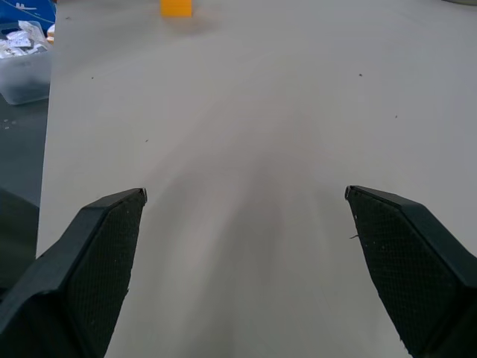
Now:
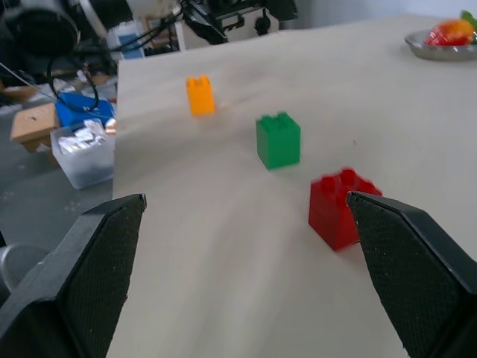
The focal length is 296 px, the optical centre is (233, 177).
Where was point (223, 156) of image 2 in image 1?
[204, 70]
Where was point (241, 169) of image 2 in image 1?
[227, 88]
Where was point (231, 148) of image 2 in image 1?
[213, 62]
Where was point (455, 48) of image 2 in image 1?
out of view
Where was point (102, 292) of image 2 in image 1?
on the gripper
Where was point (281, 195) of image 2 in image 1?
[277, 123]
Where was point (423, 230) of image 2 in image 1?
on the gripper
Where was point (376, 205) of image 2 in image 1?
on the gripper
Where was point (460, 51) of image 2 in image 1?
out of view
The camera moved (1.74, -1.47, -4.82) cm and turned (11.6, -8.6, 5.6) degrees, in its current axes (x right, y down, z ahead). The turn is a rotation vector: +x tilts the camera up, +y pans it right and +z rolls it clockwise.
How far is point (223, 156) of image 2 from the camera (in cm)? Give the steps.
Same point in image 1: (204, 70)
Lens distortion: small
Without the rotation = (204, 70) rotated by (-11.6, 8.6, -5.6) degrees = (242, 135)
Parallax in y = 135 - 156 = -21 px
Pixels from centre = 135 - 177 = -42 px
Depth = (focal length × move down - pixels from centre × move ahead) / parallax = (296 × (-1.47) - (-42) × (-4.82)) / (-21) = (-435.12 - 202.44) / (-21) = -637.56 / (-21) = 30.4 cm
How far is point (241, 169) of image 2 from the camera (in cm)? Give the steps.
Same point in image 1: (227, 88)
Lens distortion: small
Without the rotation = (227, 88) rotated by (-11.6, 8.6, -5.6) degrees = (266, 149)
Parallax in x = 266 - 241 = 25 px
Pixels from centre = 266 - 233 = 33 px
Depth = (focal length × move right - pixels from centre × move ahead) / parallax = (296 × 1.74 - 33 × (-4.82)) / 25 = (515.04 - (-159.06)) / 25 = 674.1 / 25 = 27.0 cm
